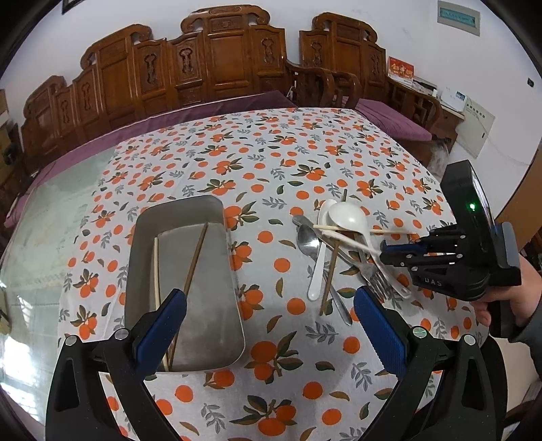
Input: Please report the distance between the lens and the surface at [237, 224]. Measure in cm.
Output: 30.5 centimeters
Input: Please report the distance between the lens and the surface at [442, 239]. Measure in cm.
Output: 18.7 centimeters
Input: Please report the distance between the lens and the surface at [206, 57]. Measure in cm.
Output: 85.5 centimeters
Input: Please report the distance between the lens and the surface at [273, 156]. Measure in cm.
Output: 41.9 centimeters
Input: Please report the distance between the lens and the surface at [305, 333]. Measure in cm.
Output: 21.1 centimeters
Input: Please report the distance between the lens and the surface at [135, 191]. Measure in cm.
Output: 35.6 centimeters
